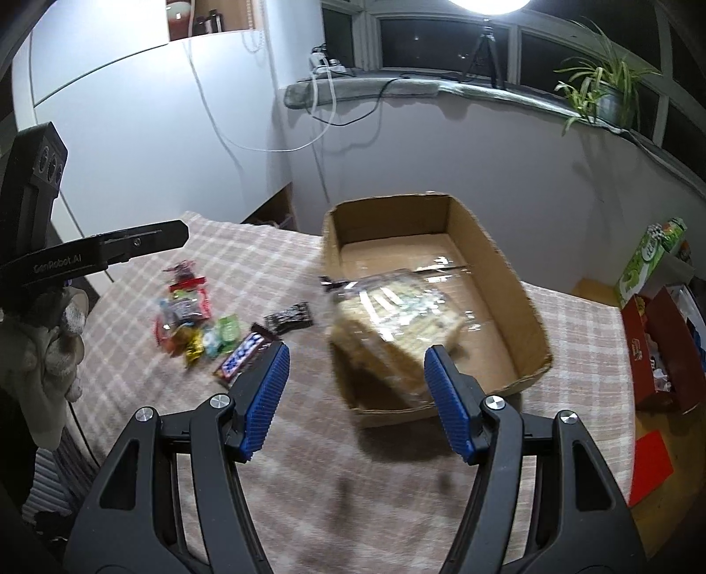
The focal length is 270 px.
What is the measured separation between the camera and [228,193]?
1.995 ft

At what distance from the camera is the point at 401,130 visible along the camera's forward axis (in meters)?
0.583

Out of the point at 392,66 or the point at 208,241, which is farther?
the point at 392,66

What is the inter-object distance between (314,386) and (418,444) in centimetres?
10.5

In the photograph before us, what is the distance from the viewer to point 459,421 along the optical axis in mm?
72

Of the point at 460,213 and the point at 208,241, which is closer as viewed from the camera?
the point at 460,213

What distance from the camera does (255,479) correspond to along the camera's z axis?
16.5cm

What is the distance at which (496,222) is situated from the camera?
631mm

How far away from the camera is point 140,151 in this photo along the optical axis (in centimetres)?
35.2

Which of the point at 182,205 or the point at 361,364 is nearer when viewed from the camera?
the point at 361,364

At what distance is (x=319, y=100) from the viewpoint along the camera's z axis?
58.9 cm

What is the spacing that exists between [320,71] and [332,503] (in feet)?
2.851

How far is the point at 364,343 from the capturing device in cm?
17.0

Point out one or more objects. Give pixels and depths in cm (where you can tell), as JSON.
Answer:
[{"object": "green carton", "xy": [652, 261]}, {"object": "small dark packet", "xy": [289, 318], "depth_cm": 27.6}, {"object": "open cardboard box", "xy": [512, 274], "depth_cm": 22.3}, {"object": "bagged bread loaf", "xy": [392, 322], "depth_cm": 17.7}]

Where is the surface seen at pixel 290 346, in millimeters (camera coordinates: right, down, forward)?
(-65, 68, 263)

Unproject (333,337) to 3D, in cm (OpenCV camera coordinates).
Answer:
(-1.5, 4.1, 19.0)

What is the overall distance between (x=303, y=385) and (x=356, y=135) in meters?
0.625

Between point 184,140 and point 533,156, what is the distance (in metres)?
0.769
